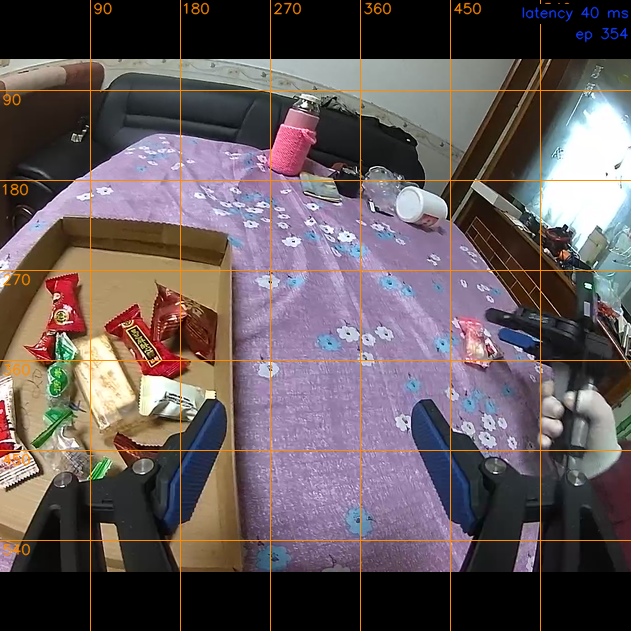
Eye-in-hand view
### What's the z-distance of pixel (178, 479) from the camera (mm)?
69

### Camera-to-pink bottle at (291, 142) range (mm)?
567

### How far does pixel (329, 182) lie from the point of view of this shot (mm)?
642

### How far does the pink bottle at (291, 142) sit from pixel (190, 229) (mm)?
395

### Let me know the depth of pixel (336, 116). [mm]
1370

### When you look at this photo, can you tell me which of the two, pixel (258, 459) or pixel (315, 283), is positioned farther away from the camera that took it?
pixel (315, 283)

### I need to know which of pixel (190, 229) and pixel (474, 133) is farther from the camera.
pixel (474, 133)

